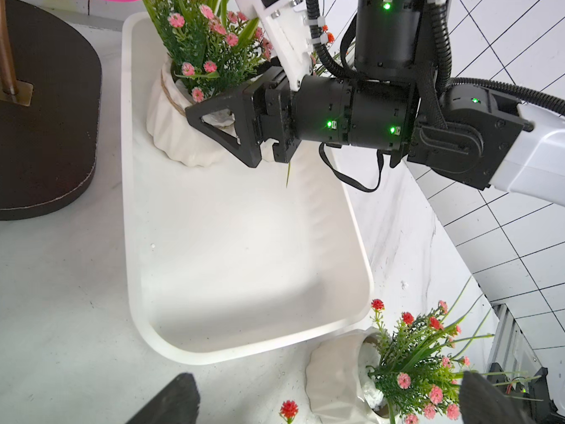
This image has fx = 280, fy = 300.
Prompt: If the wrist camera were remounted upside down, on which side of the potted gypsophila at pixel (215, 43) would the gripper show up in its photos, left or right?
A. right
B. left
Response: B

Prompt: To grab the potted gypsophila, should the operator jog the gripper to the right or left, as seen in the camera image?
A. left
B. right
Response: A

